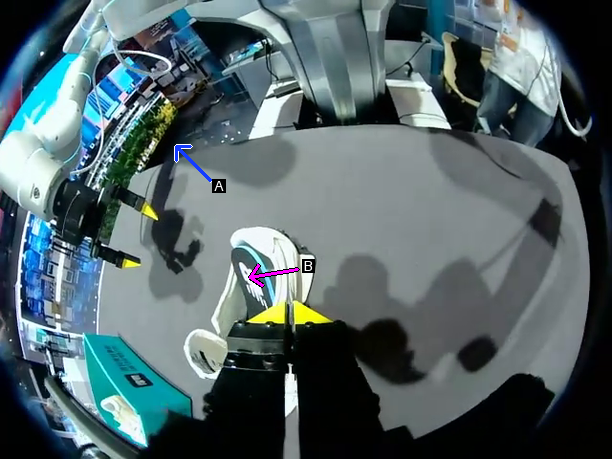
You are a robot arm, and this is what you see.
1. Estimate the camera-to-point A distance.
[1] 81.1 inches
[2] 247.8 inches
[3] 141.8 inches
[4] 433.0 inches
[1] 81.1 inches
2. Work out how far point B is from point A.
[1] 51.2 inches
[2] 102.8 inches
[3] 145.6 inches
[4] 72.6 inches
[2] 102.8 inches
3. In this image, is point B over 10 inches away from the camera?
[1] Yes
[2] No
[2] No
